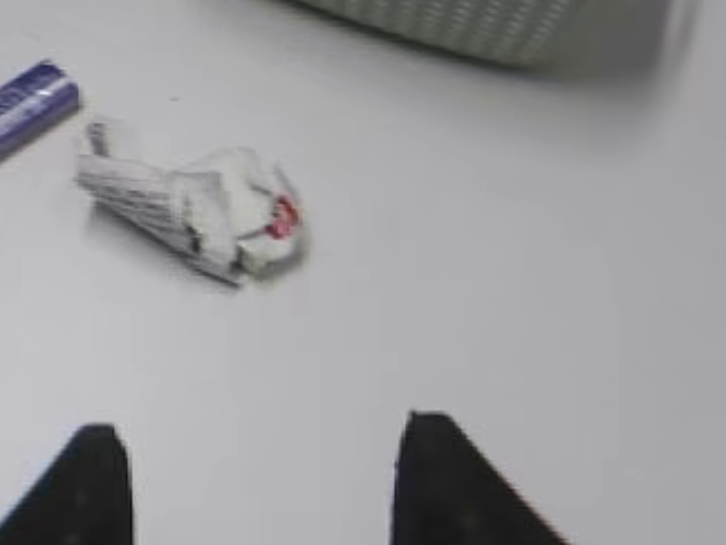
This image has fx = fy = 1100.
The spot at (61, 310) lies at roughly 37.8 centimetres from the camera.
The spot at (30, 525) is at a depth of 9.2 centimetres.
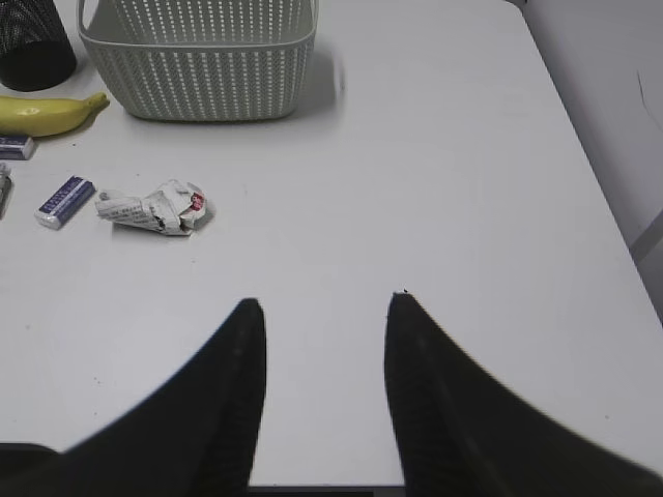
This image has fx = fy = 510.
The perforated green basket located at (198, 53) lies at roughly 42.5 centimetres from the camera.
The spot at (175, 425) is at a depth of 7.0 centimetres.
